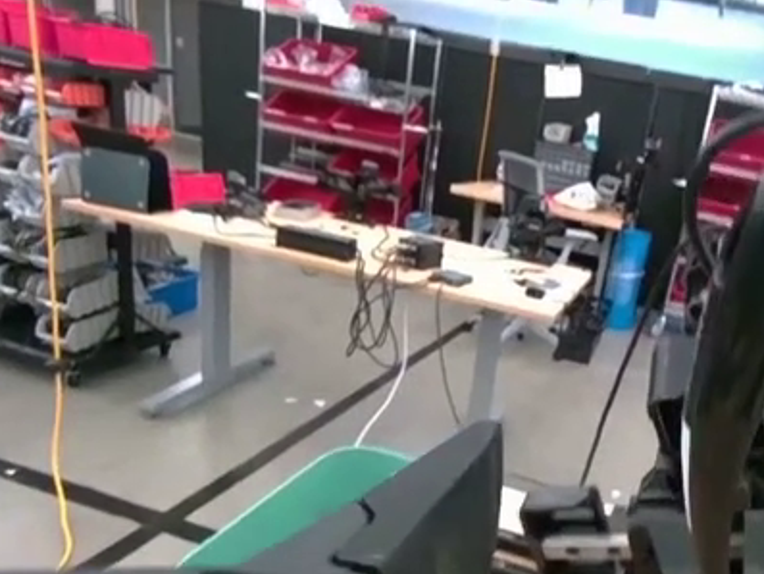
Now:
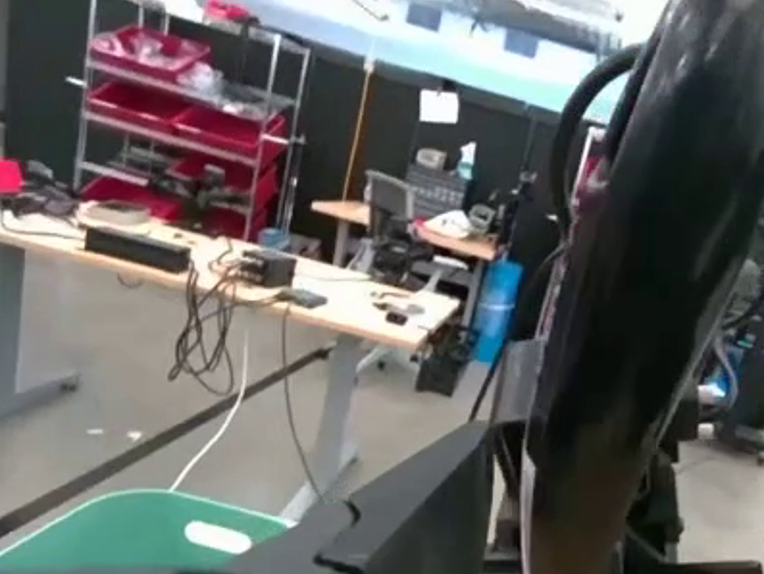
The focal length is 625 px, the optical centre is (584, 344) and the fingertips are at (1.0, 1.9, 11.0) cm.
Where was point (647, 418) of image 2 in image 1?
[753, 395]
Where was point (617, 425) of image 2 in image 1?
[737, 401]
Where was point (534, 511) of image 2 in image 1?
[690, 464]
